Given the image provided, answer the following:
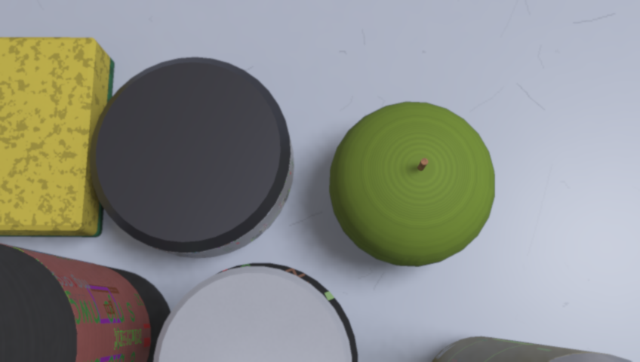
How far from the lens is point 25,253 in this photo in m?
0.19

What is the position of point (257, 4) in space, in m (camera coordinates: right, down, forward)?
(-0.031, -0.087, 0.325)

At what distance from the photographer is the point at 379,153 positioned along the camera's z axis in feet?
0.81

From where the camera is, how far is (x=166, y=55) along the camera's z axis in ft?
1.05

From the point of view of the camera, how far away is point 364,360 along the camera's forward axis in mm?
291

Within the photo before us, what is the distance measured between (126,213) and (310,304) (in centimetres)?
11.5

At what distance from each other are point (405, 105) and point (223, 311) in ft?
0.38

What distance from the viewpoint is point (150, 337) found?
0.26 meters

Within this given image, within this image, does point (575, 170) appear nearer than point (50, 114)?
No

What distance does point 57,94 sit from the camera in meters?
0.29

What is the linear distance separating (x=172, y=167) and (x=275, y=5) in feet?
0.34

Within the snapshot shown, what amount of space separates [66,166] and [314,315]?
149mm

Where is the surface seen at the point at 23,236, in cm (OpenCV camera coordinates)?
(-13.5, 2.5, 30.2)

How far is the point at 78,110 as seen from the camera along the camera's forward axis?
11.26 inches

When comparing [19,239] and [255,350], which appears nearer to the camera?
[255,350]

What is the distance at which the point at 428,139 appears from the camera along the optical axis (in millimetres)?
247

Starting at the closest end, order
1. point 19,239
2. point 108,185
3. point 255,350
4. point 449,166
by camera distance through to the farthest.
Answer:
point 255,350
point 449,166
point 108,185
point 19,239

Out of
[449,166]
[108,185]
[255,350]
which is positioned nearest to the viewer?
[255,350]

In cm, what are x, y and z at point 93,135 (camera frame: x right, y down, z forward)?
(-9.6, -1.9, 28.1)

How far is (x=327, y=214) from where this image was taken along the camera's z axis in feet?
1.00

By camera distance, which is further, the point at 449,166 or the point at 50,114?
the point at 50,114

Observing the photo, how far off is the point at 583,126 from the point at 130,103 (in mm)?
206

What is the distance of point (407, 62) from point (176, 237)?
0.14 meters
